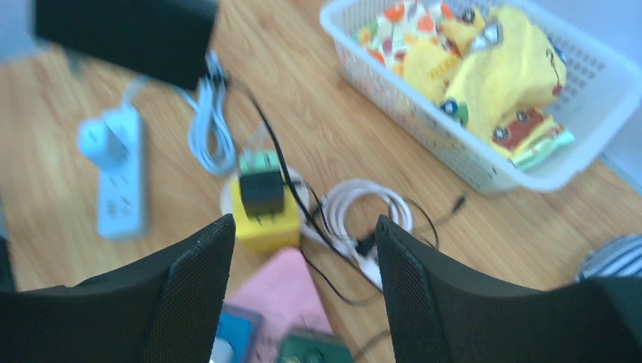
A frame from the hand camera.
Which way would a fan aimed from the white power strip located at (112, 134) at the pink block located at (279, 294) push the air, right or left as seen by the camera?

Right.

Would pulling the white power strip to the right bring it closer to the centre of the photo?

Yes.

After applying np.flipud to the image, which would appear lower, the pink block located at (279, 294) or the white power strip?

The white power strip.

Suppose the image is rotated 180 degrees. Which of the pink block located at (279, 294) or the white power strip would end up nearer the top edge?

The pink block.

